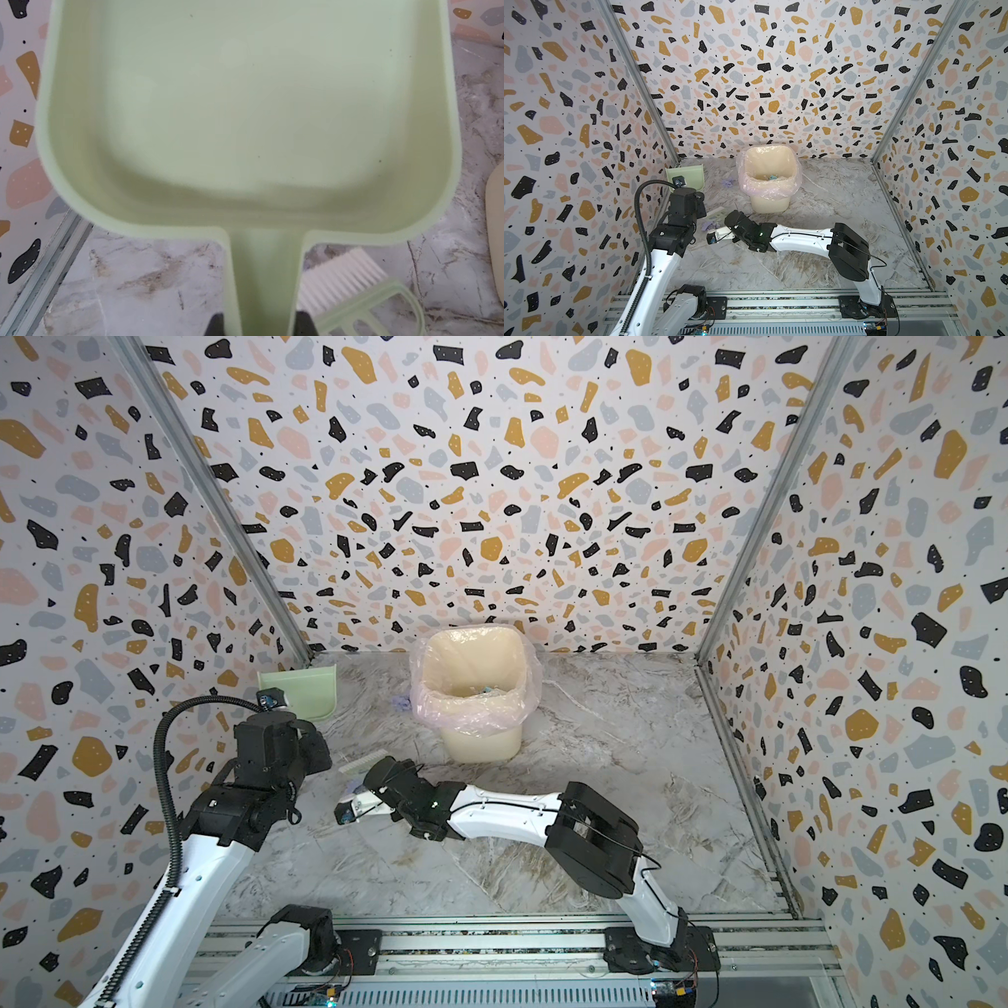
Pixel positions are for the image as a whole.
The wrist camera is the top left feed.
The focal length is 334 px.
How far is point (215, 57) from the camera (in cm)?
12.5
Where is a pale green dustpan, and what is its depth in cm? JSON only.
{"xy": [239, 64], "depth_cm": 12.5}
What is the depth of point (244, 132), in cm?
12.3
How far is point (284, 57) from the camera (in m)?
0.128
